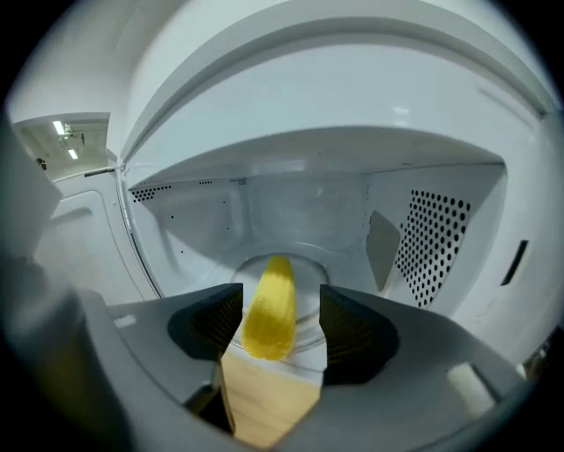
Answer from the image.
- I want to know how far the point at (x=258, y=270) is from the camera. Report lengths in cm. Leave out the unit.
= 25.2
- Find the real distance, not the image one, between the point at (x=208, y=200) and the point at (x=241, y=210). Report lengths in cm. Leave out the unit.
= 10.2
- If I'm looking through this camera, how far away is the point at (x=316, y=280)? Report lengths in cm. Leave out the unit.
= 21.8
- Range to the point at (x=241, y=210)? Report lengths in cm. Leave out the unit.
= 34.7
